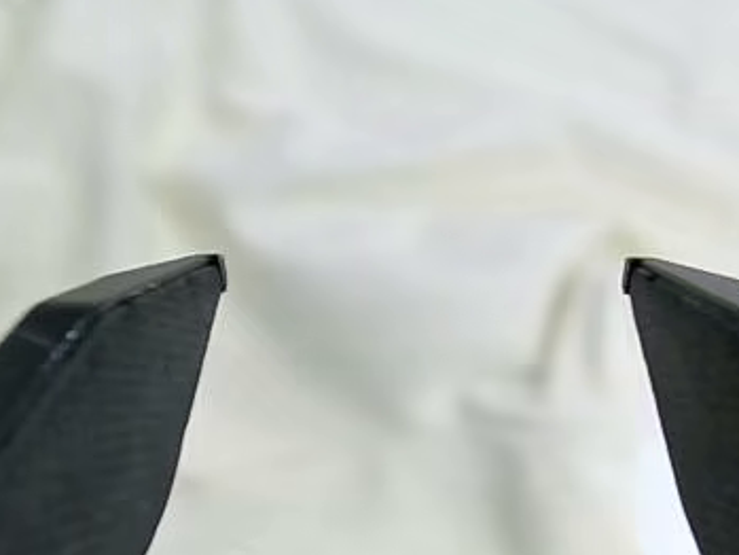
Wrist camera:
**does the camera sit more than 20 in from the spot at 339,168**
no

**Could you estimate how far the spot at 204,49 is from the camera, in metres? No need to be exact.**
0.21 m

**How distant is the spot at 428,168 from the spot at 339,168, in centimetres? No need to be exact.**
3 cm

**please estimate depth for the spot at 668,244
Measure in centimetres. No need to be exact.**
19 cm

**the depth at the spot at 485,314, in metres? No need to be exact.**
0.18 m

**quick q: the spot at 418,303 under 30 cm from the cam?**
yes

